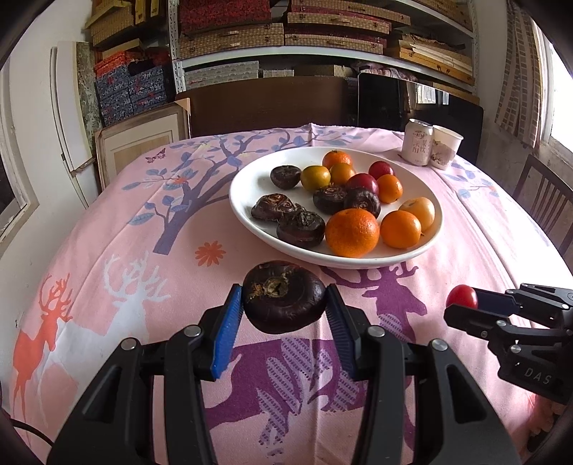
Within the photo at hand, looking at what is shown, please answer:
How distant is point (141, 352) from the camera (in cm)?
6.2

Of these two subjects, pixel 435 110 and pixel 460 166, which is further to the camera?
pixel 435 110

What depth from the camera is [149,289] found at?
7.01 inches

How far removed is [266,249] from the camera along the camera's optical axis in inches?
8.47

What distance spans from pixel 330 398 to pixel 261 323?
76mm

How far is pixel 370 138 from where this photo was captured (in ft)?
1.57

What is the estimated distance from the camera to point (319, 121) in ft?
3.33

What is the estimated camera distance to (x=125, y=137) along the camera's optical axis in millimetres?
899

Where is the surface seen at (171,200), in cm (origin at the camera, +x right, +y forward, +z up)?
(-16.8, 29.6, 5.3)

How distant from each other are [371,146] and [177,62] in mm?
1059

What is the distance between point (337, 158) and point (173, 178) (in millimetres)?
285

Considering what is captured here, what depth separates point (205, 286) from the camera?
0.18 m

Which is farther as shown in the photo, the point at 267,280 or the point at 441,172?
the point at 441,172

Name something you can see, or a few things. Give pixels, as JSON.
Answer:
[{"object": "dark water chestnut", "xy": [285, 301]}]

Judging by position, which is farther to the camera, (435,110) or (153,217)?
(435,110)

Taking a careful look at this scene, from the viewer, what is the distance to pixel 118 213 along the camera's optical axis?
0.27 metres

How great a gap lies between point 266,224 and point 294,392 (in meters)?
0.16

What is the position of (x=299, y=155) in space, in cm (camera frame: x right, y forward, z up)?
(2.5, 33.2, 12.7)
